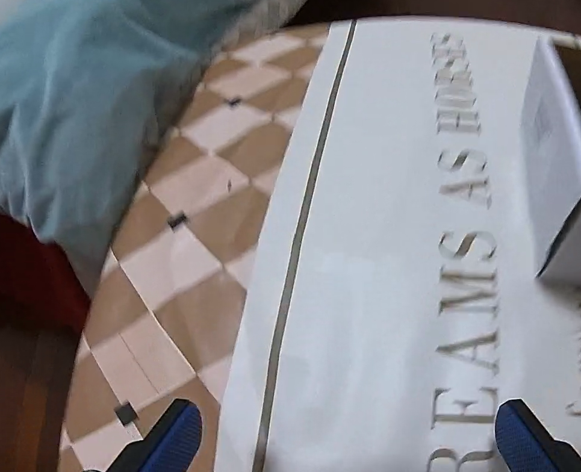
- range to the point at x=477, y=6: 117 centimeters.
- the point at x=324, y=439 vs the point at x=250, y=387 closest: The point at x=324, y=439.
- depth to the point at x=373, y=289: 17 centimeters.
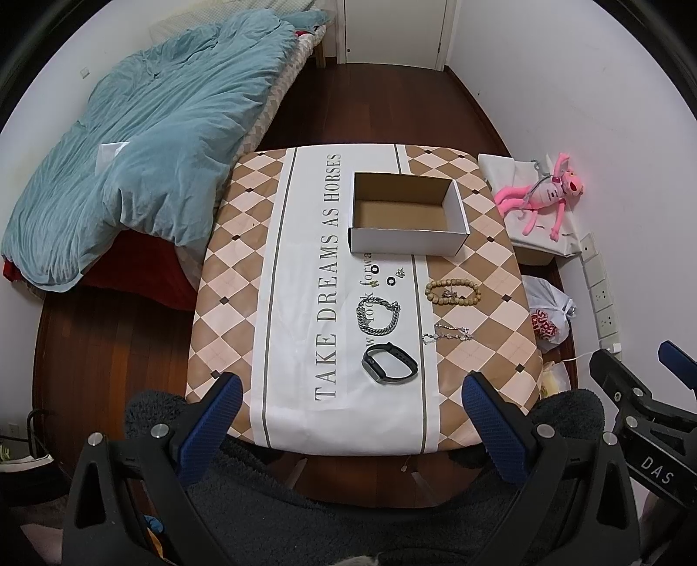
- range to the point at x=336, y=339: 38 centimeters.
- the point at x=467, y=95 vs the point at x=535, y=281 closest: The point at x=535, y=281.
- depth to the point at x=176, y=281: 53 centimeters.
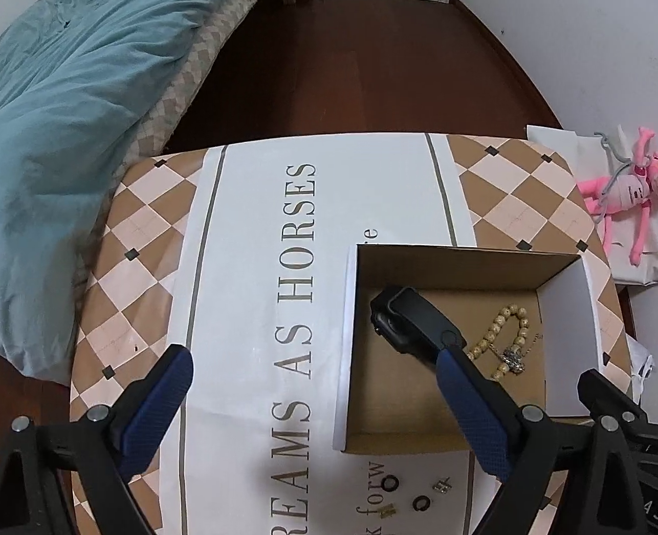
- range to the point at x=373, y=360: 22 centimeters.
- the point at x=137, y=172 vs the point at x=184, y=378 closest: The point at x=184, y=378.
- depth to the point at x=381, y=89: 101 centimeters.
